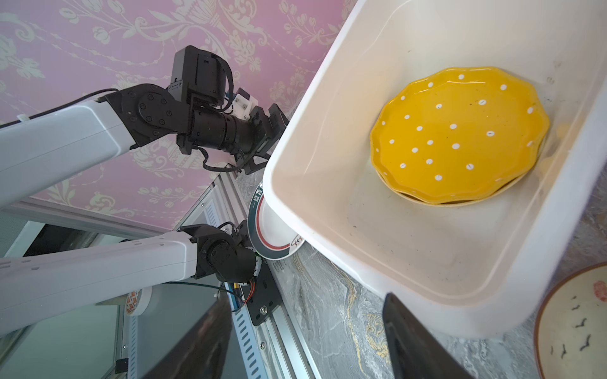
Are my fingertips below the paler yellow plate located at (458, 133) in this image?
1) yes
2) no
1
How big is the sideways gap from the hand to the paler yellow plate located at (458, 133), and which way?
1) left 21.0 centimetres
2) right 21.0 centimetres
2
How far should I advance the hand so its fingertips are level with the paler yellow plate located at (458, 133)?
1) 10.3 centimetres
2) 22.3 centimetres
2
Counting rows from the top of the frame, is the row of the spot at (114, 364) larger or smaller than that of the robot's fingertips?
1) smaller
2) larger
2
